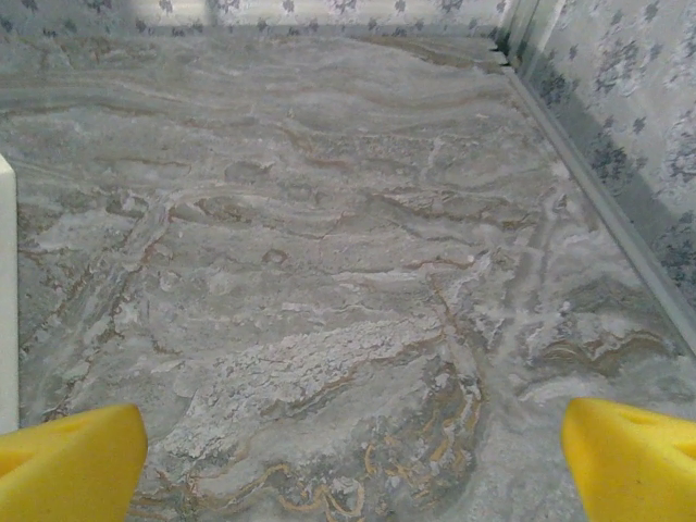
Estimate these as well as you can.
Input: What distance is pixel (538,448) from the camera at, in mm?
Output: Pixel (538,448) sits about 209 millimetres away.
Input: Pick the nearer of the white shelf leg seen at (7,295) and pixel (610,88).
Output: The white shelf leg seen at (7,295) is in front.
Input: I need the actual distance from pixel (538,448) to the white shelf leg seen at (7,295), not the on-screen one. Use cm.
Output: I get 29.1 centimetres.
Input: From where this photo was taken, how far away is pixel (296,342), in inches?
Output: I'd estimate 9.1 inches.
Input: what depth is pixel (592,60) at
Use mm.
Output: The depth is 400 millimetres.
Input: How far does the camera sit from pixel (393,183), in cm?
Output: Estimated at 30.8 centimetres.
